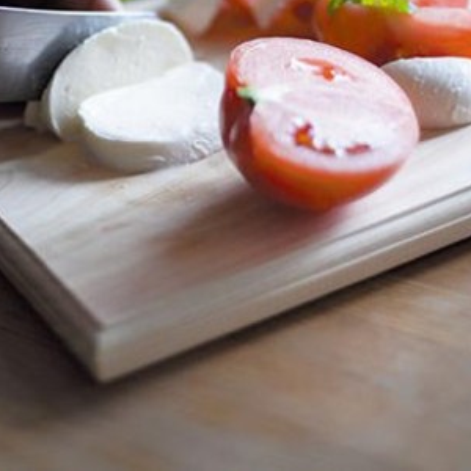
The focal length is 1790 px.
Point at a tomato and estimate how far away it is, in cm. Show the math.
Pixel: (313, 121)
Edges: (225, 87), (405, 157)
Apparent size = √((405 - 225)² + (157 - 87)²) = 193 px
True size ≈ 6.9 cm
Depth = focal length × true size / apparent size = 1790 × 6.9 / 193 = 64.0 cm
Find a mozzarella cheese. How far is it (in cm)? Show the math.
Pixel: (105, 71)
Edges: (24, 121), (176, 27)
Apparent size = √((176 - 24)² + (121 - 27)²) = 179 px
True size ≈ 7.0 cm
Depth = focal length × true size / apparent size = 1790 × 7.0 / 179 = 70.0 cm
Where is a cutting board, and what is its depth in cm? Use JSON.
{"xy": [211, 215], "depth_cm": 65.2}
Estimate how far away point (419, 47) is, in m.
0.703
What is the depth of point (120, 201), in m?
0.664
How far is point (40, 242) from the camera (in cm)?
63.9
